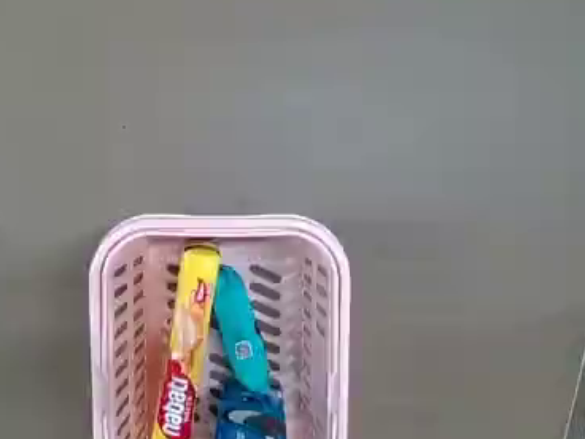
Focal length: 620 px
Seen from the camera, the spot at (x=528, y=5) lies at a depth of 628 mm.
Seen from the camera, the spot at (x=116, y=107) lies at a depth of 597 mm.
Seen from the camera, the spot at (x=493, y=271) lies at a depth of 641 mm.
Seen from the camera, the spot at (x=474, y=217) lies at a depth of 636 mm.
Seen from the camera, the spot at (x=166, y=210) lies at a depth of 608 mm.
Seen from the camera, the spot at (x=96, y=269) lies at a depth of 456 mm.
